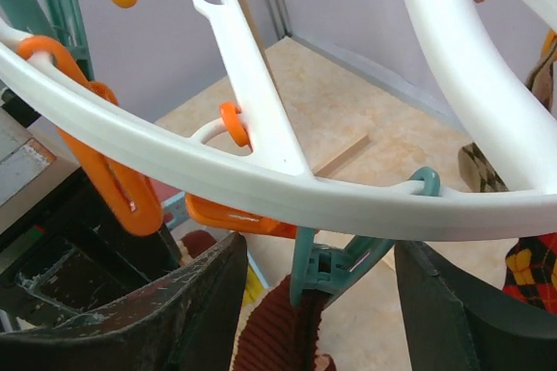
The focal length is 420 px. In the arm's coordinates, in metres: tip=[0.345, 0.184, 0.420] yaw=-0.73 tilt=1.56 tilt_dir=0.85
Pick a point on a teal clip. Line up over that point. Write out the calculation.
Teal clip: at (329, 268)
Going straight down, the gripper lands at: (323, 239)
Gap right in the picture: about 0.004 m
Gap up in the picture: about -0.015 m
Picture right, in the arm's axes = (cos(yaw), sin(yaw)) = (cos(-0.73), sin(-0.73)) = (0.745, -0.667)
Picture up, in the arm's axes = (-sin(yaw), cos(yaw)) = (0.667, 0.745)
Move = gap right * picture right + gap up * picture up = 0.004 * (0.745, -0.667) + (-0.015) * (0.667, 0.745) = (-0.007, -0.014) m
Target = tip + move = (0.345, 0.184) + (-0.007, -0.014) = (0.338, 0.170) m
Distance to move = sqrt((-0.007)^2 + (-0.014)^2) = 0.016 m
Lined up before moving (within 0.02 m)? 0.016 < 0.02, so yes
